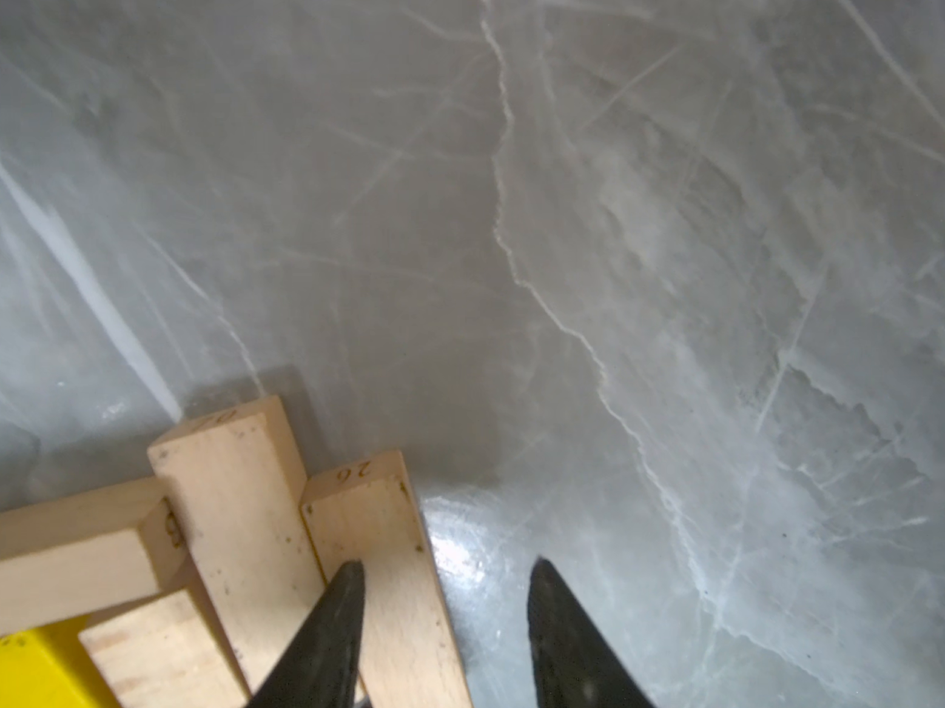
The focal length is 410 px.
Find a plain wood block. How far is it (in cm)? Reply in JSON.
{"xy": [227, 462], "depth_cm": 8.8}
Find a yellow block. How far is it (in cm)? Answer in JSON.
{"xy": [29, 676], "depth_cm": 8.9}
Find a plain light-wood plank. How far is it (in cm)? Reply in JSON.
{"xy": [158, 649], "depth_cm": 9.3}
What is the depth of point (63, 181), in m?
0.09
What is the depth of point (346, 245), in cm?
9.7
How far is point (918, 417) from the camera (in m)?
0.14
